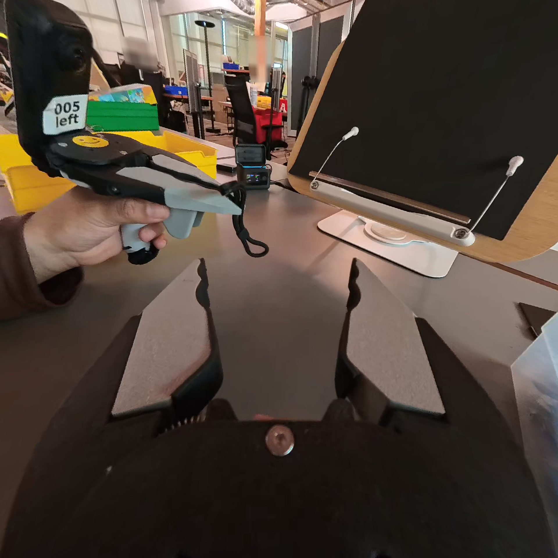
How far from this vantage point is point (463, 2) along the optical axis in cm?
27.7

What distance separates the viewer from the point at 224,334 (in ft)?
0.77

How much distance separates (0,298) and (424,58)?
53.4 cm

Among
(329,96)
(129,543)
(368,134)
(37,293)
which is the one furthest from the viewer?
(329,96)

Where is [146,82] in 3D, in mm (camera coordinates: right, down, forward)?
(-1076, -1586, 1894)

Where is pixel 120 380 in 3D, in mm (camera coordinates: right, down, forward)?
(-44, 28, 65)

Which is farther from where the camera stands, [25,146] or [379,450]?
[25,146]

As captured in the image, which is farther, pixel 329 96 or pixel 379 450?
pixel 329 96

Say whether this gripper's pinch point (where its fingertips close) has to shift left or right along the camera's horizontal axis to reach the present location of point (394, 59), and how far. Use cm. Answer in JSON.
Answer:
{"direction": "right", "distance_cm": 15.2}

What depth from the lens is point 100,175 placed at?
18.1 centimetres

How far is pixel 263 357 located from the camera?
0.22 m

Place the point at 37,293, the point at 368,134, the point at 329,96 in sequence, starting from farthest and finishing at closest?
the point at 329,96 > the point at 368,134 > the point at 37,293

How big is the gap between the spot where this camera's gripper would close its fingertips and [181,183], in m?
0.12

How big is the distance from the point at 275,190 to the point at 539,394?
552 mm

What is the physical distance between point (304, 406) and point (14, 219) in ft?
1.05

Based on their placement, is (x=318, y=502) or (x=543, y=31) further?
(x=543, y=31)

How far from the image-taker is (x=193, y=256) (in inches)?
13.26

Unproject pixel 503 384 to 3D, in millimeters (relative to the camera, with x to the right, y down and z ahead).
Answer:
(208, 98, 217)

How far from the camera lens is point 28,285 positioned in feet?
0.74

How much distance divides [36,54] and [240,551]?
26.9cm

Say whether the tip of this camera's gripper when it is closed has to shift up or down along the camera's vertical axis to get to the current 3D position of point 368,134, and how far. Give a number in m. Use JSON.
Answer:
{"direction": "up", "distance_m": 0.183}

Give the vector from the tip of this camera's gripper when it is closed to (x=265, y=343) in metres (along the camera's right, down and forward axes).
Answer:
(-0.013, 0.078, 0.079)

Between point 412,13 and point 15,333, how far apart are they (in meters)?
0.58

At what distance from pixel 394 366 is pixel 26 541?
85mm

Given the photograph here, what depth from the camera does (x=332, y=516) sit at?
0.04 meters

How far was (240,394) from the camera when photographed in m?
0.19

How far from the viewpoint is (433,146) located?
11.11 inches
